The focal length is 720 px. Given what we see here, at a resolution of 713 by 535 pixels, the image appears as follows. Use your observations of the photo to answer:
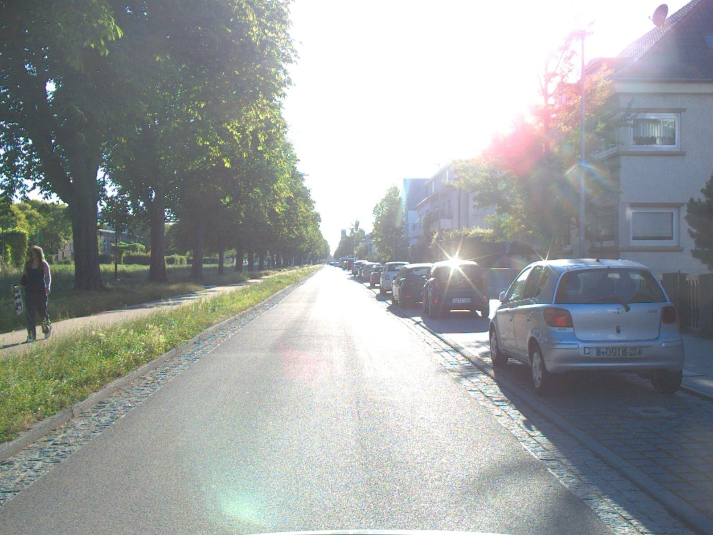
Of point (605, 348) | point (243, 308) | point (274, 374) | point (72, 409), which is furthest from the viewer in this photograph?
point (243, 308)

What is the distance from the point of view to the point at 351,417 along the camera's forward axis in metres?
6.93

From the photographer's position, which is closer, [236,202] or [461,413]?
[461,413]

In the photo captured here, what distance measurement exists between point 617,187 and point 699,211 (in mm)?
12707

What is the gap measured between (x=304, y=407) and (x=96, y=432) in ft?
6.66

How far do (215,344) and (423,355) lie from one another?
397 centimetres

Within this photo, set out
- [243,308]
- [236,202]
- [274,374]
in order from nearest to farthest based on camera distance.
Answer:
[274,374] < [243,308] < [236,202]

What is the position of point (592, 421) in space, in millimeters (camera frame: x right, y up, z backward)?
(2445, -1521, -7472)

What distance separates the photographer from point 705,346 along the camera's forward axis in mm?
11511

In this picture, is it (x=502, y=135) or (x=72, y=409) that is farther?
(x=502, y=135)

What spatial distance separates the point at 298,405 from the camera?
7538 mm

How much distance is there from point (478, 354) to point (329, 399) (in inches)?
179

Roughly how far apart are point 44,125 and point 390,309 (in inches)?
504

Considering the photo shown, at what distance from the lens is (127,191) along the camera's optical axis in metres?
37.7

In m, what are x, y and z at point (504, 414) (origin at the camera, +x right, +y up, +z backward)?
(1.56, -1.48, -7.59)

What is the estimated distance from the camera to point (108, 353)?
34.2ft

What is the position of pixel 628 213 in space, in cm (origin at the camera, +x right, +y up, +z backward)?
(916, 174, -2429)

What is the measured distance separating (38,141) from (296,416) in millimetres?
19735

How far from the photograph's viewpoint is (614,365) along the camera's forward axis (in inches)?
313

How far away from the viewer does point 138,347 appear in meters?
11.1

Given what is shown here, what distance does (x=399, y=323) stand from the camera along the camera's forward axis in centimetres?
1728

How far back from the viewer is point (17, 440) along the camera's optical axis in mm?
5941

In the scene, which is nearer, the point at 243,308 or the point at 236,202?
the point at 243,308
